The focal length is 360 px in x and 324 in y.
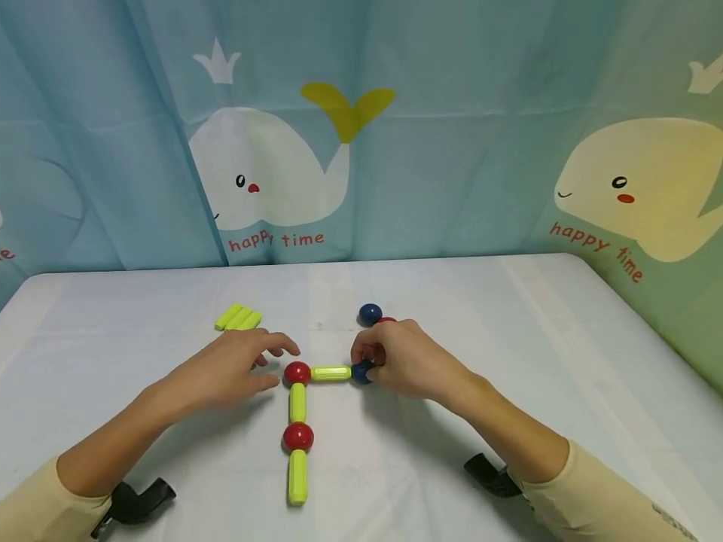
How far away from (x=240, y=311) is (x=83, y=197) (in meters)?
0.304

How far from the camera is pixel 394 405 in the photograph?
0.454 meters

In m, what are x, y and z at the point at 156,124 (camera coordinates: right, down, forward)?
(-0.266, -0.213, 0.431)

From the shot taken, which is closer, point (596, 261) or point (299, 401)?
point (299, 401)

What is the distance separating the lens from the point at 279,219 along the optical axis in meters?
0.601

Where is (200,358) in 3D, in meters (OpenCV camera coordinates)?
(-0.157, 0.095, 0.333)

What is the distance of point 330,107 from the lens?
1.518 feet

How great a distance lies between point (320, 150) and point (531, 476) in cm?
47.0

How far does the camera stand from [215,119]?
0.427m

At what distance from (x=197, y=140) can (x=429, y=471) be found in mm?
506

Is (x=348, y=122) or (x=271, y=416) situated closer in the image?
(x=271, y=416)

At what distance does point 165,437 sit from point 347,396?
221mm

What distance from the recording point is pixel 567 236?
0.738 m

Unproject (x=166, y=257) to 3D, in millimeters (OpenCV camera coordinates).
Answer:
(-345, -26, 590)

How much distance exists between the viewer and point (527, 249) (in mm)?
761

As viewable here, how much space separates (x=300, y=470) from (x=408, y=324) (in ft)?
0.659

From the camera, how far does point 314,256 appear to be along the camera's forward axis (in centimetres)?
64.9

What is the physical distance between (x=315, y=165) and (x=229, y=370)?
0.344 m

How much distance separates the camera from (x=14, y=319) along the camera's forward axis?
475 mm

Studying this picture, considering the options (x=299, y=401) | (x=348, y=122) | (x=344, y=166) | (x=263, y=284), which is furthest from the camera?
(x=263, y=284)

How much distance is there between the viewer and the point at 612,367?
54.4cm

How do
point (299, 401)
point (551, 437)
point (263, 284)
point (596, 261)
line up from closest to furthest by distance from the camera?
1. point (551, 437)
2. point (299, 401)
3. point (263, 284)
4. point (596, 261)

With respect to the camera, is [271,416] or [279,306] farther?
[279,306]
